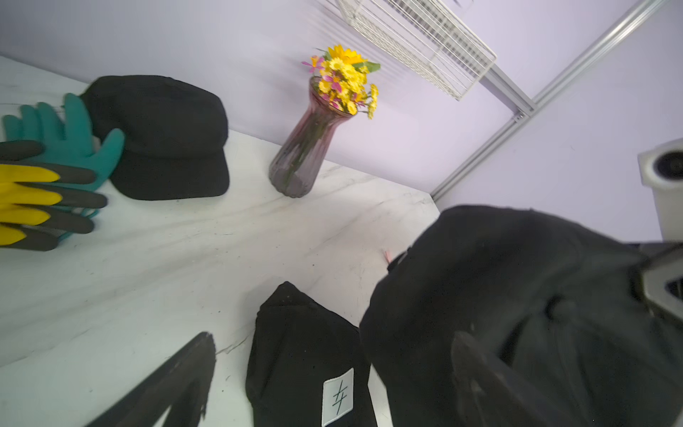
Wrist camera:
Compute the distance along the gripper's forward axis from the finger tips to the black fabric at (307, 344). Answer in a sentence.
It's 0.128 metres.

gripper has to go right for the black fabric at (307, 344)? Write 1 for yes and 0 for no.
0

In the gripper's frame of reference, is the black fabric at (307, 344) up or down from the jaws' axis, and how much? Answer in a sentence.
The gripper should go 0.178 metres down.

